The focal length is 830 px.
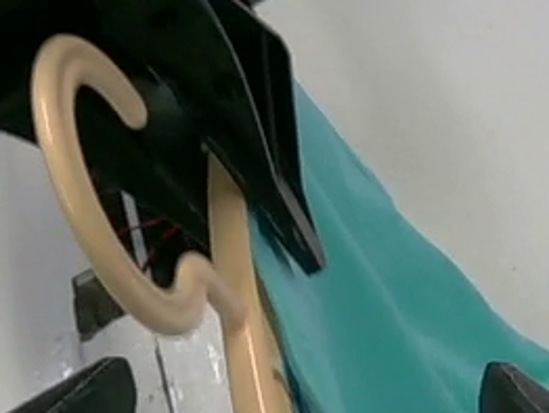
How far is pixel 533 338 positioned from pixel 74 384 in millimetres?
494

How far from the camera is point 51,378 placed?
24.37 inches

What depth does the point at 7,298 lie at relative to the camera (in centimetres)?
66.6

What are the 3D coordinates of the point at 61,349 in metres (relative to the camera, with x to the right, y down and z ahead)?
(-0.161, 0.109, 0.632)

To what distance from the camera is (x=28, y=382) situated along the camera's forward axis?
620 mm

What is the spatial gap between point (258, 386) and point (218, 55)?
0.281ft

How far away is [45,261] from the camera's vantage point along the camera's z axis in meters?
0.68

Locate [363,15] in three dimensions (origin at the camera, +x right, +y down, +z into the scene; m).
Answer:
(0.084, -0.177, 0.778)

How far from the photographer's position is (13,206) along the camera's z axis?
0.72 meters

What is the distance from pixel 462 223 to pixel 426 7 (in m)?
0.24

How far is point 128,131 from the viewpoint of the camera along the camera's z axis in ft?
0.74

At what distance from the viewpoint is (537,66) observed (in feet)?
2.33

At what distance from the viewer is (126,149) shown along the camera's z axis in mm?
230

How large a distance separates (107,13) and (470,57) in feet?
1.89

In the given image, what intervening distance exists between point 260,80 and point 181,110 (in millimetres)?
38

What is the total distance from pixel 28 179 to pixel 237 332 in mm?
555

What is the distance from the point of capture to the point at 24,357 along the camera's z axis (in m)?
0.63

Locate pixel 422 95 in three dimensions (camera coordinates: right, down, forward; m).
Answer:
(0.128, -0.095, 0.713)
